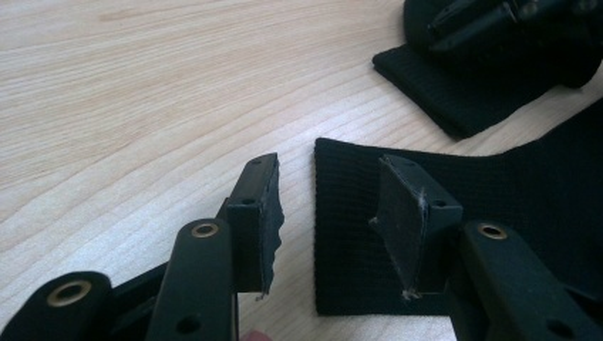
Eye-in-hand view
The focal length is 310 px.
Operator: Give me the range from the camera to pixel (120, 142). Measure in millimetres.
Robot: about 141 millimetres
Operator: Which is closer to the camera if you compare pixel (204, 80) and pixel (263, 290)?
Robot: pixel (263, 290)
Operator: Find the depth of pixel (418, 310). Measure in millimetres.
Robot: about 118 millimetres
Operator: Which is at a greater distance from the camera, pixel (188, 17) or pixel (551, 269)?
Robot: pixel (188, 17)
